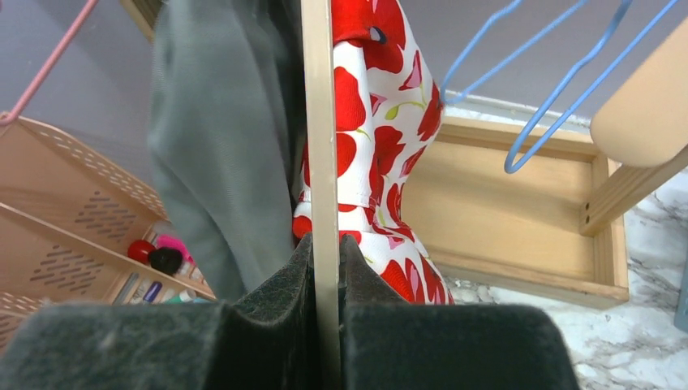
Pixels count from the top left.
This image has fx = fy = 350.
Using depth, how far is the surface at (29, 48) from the surface at (551, 282)?
About 25.6 inches.
How far from the surface at (131, 232) is the surface at (185, 28)?
About 19.3 inches.
Tell me the distance from the camera to the surface at (29, 48).
About 15.0 inches.
